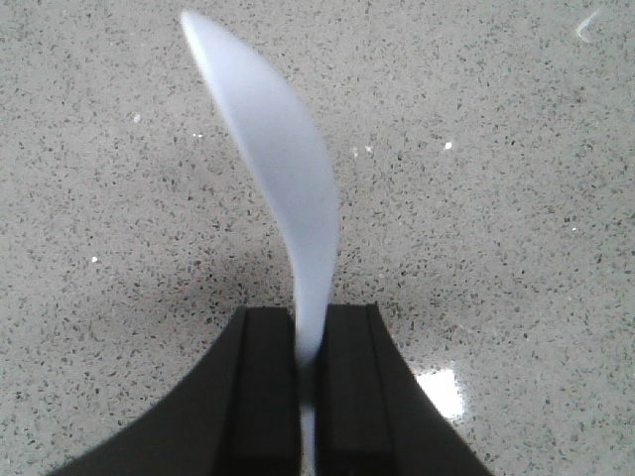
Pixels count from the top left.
The point at (201,166) appears at a camera distance of 268 millimeters.
Of the two, the point at (626,27) and the point at (272,440), the farther is the point at (626,27).
Seen from the camera, the point at (363,111) lies at a depth of 276 millimeters.
Looking through the camera, the point at (72,172) is about 267 millimeters away.
